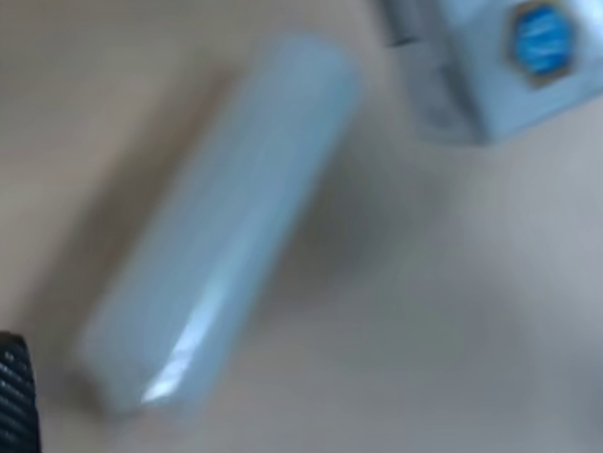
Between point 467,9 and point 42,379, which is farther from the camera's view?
point 42,379

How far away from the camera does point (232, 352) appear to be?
39.7 centimetres

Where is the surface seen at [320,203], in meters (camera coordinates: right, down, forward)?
(0.008, -0.010, 0.442)

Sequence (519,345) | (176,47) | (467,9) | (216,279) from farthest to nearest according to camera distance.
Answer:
1. (519,345)
2. (176,47)
3. (216,279)
4. (467,9)

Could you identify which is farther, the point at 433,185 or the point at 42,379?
the point at 433,185

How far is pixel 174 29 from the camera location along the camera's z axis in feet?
1.368

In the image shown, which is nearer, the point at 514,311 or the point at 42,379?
the point at 42,379

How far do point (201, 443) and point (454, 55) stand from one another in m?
0.198

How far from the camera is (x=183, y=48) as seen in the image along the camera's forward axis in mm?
417

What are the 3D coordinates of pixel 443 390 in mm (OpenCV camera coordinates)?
(64, 74, 461)

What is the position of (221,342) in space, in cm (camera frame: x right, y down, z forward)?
(-2.8, 4.0, 35.4)

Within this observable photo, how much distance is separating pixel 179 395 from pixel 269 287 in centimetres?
8.4

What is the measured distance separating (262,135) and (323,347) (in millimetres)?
103

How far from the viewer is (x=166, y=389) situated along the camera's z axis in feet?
1.096

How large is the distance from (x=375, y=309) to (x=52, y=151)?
15.8 centimetres

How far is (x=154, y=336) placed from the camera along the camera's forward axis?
13.06 inches

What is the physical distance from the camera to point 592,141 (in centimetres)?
57.5

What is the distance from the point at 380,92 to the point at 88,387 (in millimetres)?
203

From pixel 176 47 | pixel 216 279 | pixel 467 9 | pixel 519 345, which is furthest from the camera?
pixel 519 345

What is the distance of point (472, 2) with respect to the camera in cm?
24.0

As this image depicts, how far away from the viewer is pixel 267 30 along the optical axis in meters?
0.447

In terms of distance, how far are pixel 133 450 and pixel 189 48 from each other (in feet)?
0.532

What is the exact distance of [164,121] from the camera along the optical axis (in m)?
0.403
